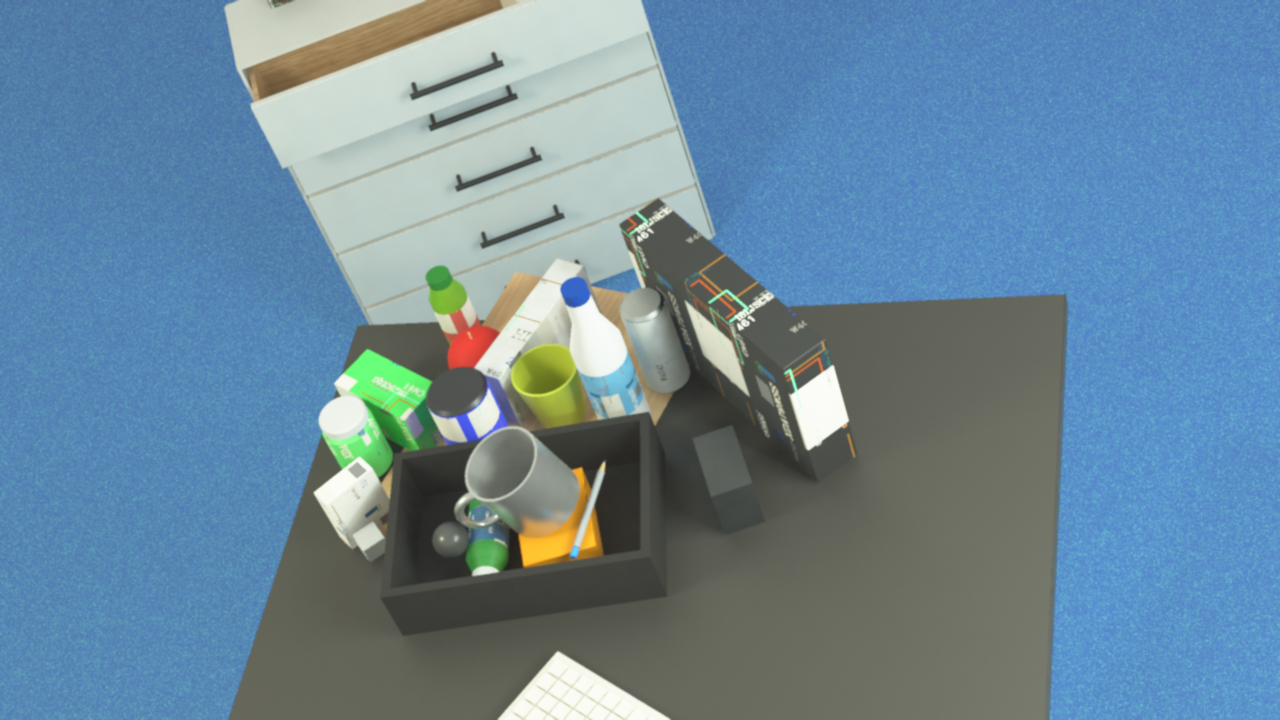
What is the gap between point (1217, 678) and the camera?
9.701 feet

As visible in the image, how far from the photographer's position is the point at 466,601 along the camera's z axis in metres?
2.251

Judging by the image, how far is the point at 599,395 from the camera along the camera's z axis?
2349 mm

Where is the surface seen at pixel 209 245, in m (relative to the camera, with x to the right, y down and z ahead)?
(-0.853, -0.227, 4.127)

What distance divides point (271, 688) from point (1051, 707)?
122.3cm

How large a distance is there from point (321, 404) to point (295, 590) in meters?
1.402

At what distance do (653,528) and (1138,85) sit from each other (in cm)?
190.1

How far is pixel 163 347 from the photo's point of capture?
3965mm

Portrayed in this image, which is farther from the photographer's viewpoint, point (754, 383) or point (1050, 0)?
point (1050, 0)

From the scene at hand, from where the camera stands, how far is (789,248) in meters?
3.723

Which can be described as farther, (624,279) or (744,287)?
(624,279)

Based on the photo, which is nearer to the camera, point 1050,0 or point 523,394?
point 523,394

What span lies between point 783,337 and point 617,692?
40.8 centimetres

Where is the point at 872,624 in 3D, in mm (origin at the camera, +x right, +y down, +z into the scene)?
(241, 274, 2157)

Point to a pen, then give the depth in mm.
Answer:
(587,512), 2274 mm

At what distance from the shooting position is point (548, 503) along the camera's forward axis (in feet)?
7.341

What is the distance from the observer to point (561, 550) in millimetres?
2260

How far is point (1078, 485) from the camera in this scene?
323.3 centimetres
